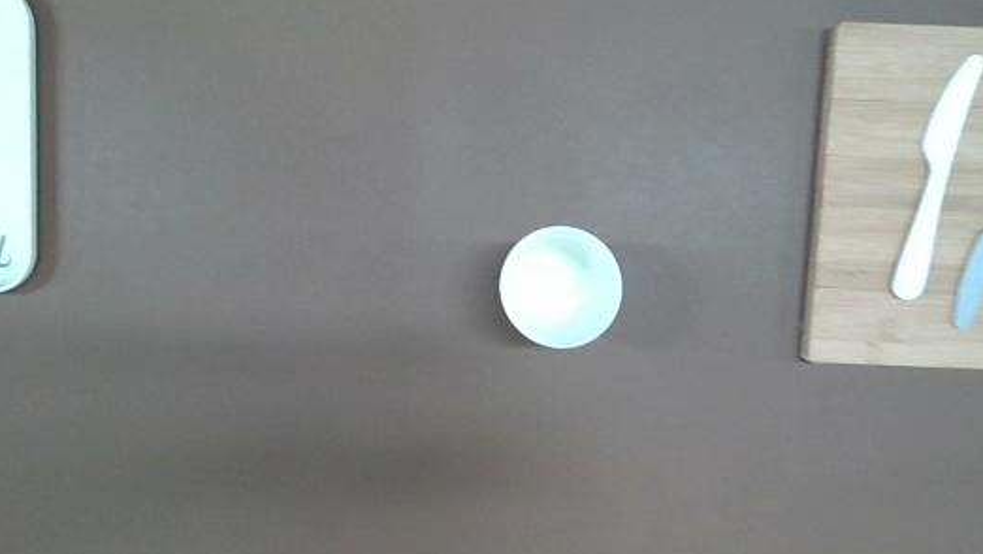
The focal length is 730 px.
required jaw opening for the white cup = 83 millimetres
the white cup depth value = 511 millimetres
